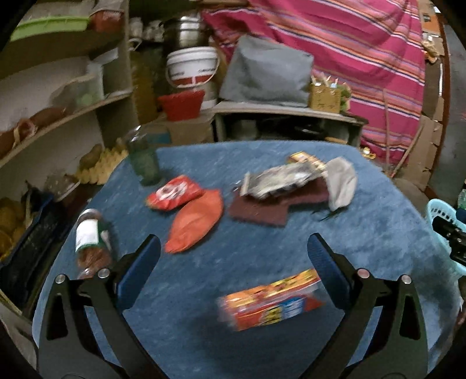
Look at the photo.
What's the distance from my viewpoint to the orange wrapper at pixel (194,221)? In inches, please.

10.0 inches.

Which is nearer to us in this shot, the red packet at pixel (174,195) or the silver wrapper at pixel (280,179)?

The silver wrapper.

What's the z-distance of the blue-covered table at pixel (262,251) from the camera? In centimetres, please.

22.5 centimetres.

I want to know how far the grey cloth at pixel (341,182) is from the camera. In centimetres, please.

24.7 centimetres.

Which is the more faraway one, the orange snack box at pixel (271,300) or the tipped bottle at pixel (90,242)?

The tipped bottle.

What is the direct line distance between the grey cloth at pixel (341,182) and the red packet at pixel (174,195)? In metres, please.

0.277 metres.

